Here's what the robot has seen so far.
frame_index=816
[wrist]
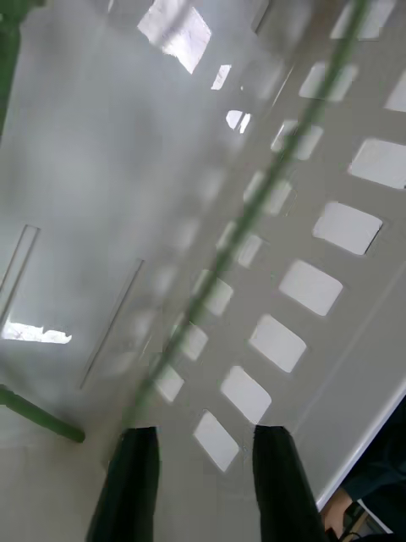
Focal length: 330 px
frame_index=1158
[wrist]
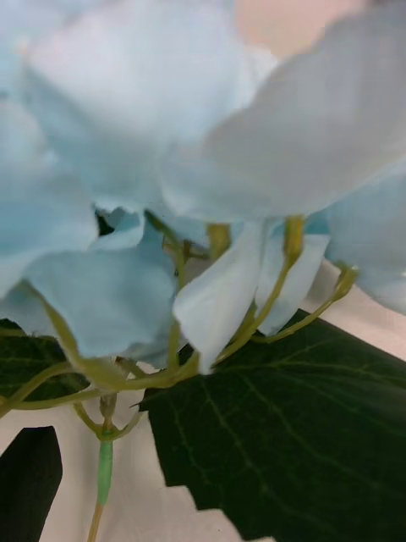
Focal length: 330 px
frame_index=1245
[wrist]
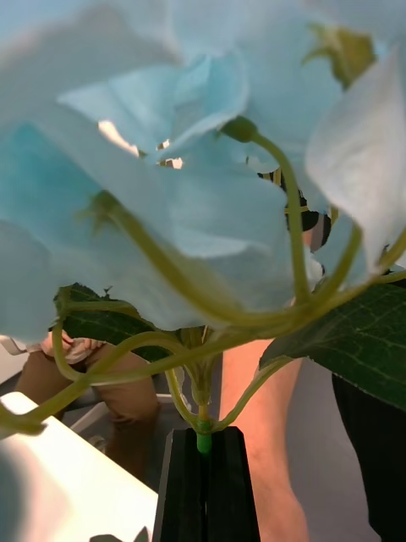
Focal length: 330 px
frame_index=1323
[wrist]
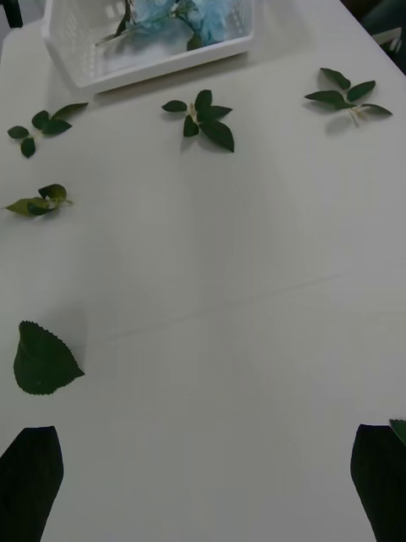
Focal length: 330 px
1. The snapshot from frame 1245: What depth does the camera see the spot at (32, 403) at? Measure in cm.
84.7 centimetres
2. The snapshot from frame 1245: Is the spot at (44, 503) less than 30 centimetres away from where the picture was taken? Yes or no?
no
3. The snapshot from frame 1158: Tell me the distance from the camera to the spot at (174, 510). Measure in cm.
12.5 centimetres
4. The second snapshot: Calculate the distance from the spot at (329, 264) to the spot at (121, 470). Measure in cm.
10.5 centimetres
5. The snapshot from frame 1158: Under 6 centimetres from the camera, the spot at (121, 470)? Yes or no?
no
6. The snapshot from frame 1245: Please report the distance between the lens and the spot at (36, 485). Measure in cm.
62.6 centimetres
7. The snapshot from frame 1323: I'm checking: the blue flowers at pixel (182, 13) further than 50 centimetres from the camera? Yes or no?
yes
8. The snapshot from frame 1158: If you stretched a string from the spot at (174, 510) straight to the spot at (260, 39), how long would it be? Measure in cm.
16.4 centimetres
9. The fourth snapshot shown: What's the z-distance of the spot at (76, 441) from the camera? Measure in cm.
36.1 centimetres
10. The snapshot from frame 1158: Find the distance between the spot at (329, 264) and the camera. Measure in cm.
10.9 centimetres
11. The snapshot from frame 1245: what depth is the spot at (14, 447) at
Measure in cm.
72.4 centimetres
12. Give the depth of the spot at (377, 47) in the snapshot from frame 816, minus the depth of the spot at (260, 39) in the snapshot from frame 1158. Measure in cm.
2.5 centimetres
